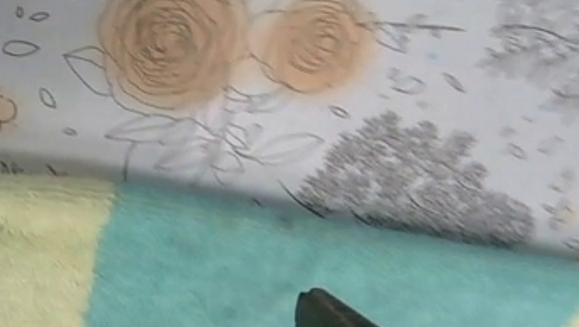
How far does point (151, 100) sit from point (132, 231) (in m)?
0.04

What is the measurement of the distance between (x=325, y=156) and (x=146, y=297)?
0.07 meters

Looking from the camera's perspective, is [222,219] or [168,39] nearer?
[168,39]

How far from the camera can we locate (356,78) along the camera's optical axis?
0.22 m

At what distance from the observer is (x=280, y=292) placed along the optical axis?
0.23 m

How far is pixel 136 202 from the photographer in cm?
20.6

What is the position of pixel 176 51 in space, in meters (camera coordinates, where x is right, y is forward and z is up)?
(-0.031, 0.194, 0.030)

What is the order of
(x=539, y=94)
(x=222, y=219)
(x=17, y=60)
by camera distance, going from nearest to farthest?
(x=17, y=60), (x=222, y=219), (x=539, y=94)

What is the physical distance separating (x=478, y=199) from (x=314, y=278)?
2.44 inches

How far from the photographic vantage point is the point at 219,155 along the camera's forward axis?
21.1 centimetres

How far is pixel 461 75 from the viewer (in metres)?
0.23

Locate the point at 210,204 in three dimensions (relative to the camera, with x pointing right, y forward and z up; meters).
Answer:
(-0.024, 0.217, -0.012)

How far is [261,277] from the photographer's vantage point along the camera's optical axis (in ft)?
0.76

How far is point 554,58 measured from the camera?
244 mm

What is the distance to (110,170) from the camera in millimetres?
200

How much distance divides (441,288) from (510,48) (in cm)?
8.0

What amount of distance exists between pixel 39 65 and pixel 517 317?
0.19m

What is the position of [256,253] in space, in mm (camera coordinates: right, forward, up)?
(-11, 227, -28)

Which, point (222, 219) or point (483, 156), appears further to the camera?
point (483, 156)

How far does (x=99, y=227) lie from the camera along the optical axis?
204mm

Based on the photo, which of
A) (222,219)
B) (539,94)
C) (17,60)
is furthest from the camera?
(539,94)

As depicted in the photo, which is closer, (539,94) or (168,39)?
(168,39)

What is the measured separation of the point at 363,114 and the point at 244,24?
0.05 m
